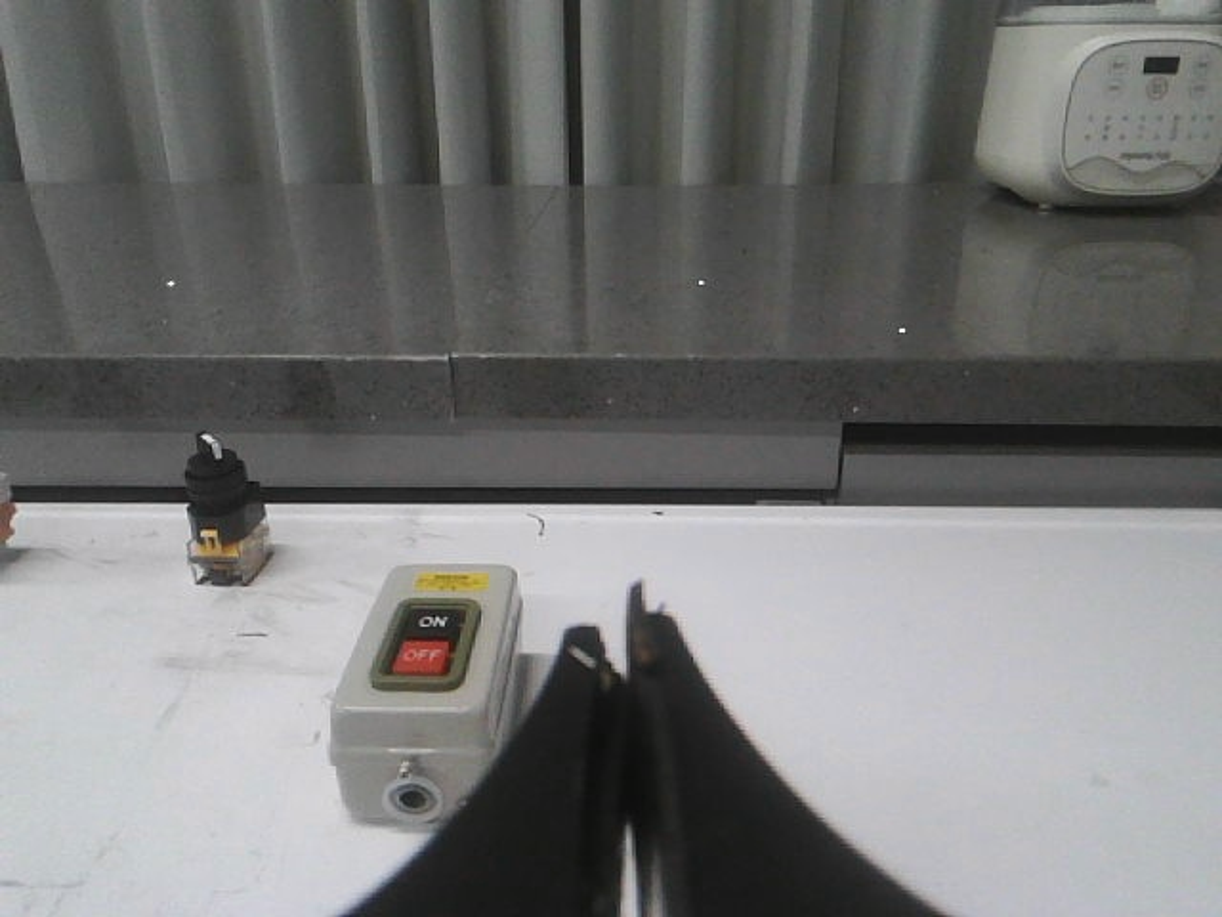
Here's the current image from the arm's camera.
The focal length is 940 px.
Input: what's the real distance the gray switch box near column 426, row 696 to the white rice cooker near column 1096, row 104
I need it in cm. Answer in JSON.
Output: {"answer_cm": 77.5}
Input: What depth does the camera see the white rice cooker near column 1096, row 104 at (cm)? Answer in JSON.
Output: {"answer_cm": 80.7}
